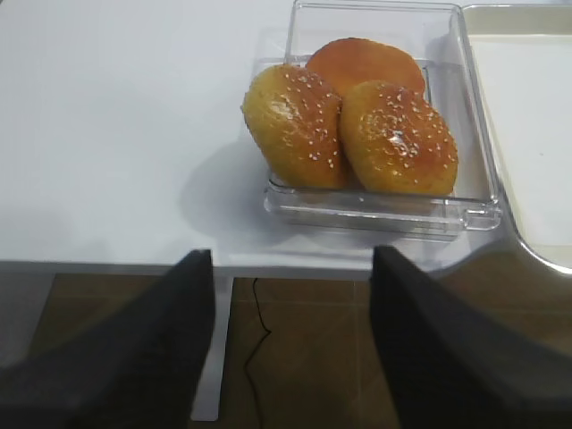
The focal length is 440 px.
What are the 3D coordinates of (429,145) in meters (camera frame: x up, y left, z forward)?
(0.029, -0.084, 0.260)

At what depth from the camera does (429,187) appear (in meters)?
0.253

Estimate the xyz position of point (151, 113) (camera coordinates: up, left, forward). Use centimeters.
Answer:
(6.6, 11.2, 36.3)

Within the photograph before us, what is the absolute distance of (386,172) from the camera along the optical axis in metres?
0.249

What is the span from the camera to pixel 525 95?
375 millimetres

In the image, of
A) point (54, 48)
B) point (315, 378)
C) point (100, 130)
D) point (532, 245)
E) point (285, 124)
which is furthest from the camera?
point (315, 378)

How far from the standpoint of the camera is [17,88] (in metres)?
0.382

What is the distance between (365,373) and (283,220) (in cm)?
79.3

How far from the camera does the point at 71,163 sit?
33.1cm

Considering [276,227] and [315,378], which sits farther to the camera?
[315,378]

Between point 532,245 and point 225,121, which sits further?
point 225,121

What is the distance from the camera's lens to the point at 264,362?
98.1 centimetres

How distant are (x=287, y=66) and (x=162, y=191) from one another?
126 mm

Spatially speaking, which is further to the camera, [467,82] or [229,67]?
[229,67]

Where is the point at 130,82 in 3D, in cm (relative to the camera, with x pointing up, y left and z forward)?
(9.8, 13.8, 38.7)

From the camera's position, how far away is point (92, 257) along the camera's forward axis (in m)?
0.283

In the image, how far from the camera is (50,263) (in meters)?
0.282

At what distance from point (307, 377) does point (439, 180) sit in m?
0.818

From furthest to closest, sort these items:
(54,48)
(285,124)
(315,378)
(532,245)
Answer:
(315,378) > (54,48) > (532,245) > (285,124)

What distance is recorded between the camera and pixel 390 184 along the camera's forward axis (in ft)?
0.819

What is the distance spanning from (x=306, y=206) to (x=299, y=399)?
80.4cm

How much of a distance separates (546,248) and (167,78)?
0.324 metres

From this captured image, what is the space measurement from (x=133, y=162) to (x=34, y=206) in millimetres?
73
